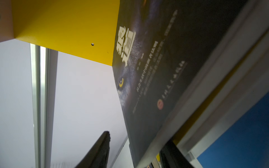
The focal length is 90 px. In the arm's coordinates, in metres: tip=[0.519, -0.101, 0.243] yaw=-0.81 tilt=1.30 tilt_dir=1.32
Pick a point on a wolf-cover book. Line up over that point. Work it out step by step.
Wolf-cover book: pixel (167, 65)
Going straight down, the gripper lands at: (133, 135)
Gap right in the picture ~ 0.062 m
Gap up in the picture ~ 0.036 m
Picture right, in the arm's axes = (cos(yaw), sin(yaw)) = (cos(-0.81), sin(-0.81)) = (0.689, -0.724)
Picture up, in the arm's axes = (-sin(yaw), cos(yaw)) = (0.724, 0.689)
Move = gap right * picture right + gap up * picture up = 0.062 * (0.689, -0.724) + 0.036 * (0.724, 0.689) = (0.069, -0.020) m
New position = tip + move = (0.519, -0.101) + (0.069, -0.020) = (0.588, -0.121) m
Distance to move = sqrt(0.069**2 + (-0.020)**2) = 0.072 m
Lined up to begin with (within 0.02 m)? 0.072 >= 0.02, so no
